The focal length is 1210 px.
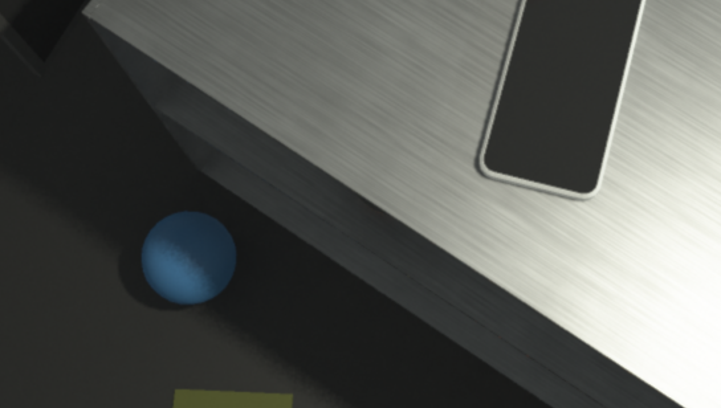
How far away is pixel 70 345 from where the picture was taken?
1003 millimetres

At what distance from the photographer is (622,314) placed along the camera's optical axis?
65.2 centimetres

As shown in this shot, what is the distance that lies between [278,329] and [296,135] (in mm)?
330

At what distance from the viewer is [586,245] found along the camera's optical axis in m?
0.663

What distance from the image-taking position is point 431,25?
0.707 m

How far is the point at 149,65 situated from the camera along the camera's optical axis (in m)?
0.832

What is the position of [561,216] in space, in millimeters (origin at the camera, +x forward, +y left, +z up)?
(669, -112, -7)

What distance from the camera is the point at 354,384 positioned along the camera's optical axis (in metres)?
0.974

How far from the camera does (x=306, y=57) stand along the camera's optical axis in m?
0.708

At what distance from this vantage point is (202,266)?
3.091 ft

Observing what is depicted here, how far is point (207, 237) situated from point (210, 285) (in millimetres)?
38

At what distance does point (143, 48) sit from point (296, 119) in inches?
4.04

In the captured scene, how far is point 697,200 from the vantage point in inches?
26.17

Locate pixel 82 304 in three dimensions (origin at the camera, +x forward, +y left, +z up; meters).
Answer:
(1.012, 0.229, -0.082)

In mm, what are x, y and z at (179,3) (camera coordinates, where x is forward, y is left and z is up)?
(724, 108, 120)
